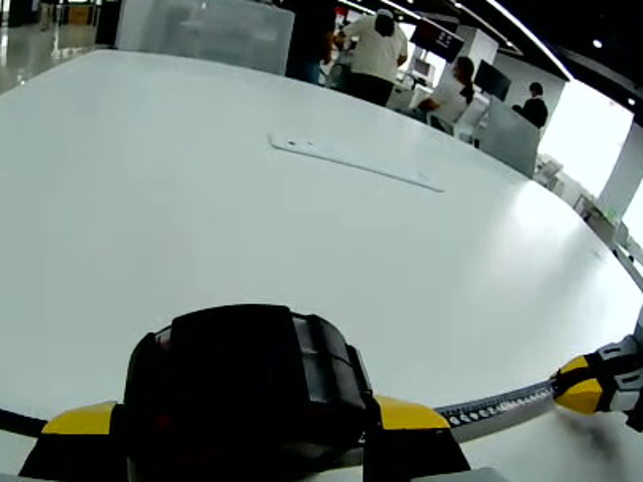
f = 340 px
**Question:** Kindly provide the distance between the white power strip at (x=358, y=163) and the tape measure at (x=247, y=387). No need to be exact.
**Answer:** 0.45 meters.

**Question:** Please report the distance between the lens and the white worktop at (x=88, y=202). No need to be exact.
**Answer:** 0.22 meters.

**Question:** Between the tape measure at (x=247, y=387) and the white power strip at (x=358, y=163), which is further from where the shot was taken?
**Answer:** The white power strip.

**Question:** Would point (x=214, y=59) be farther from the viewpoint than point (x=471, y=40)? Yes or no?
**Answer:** No.

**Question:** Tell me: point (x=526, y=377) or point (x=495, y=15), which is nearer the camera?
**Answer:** Point (x=526, y=377).

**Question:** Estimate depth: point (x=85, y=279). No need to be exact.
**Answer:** 0.17 meters.

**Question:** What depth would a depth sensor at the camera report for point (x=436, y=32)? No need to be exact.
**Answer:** 3.31 meters.

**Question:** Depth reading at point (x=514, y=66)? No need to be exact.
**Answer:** 5.80 meters.

